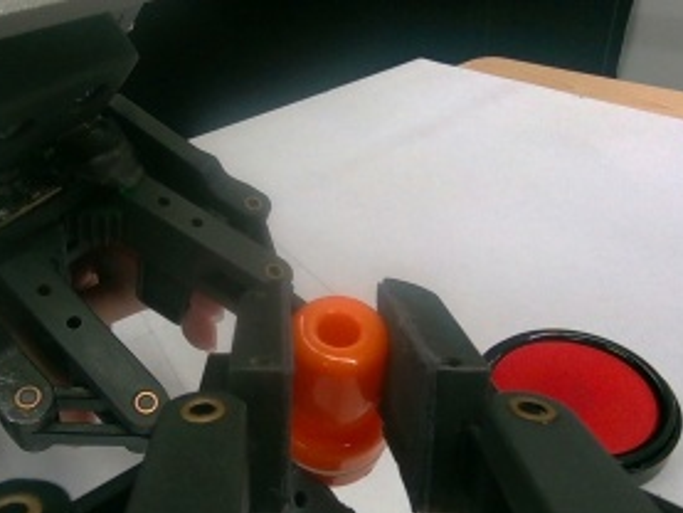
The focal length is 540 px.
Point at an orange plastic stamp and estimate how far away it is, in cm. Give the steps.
Pixel: (336, 326)
Endpoints: (336, 484), (341, 297)
Span in the image = √((341 − 336)² + (484 − 297)²) = 187 px
Actual span ≈ 3.3 cm
Distance from the camera = focal length × actual span / span in the image = 540 × 3.3 / 187 = 9.5 cm
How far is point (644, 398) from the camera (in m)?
0.189
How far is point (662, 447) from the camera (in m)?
0.174
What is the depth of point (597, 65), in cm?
139.4
